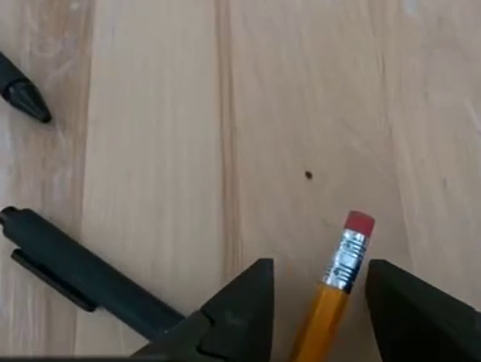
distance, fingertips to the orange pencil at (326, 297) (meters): 0.010
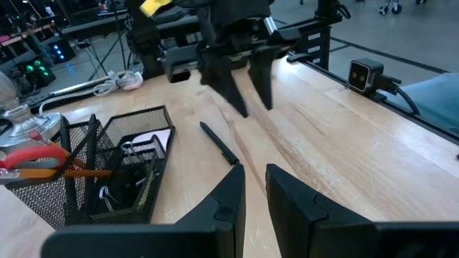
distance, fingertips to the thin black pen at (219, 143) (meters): 0.255
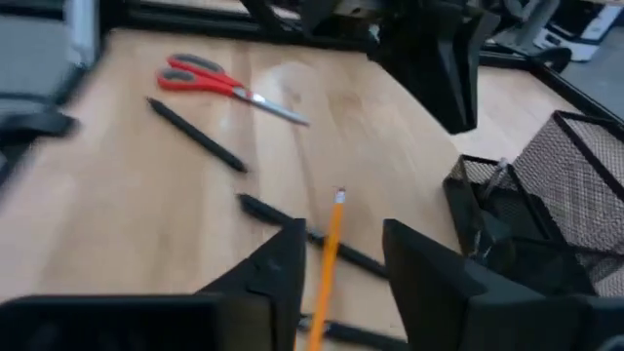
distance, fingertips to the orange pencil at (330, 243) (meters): 0.137
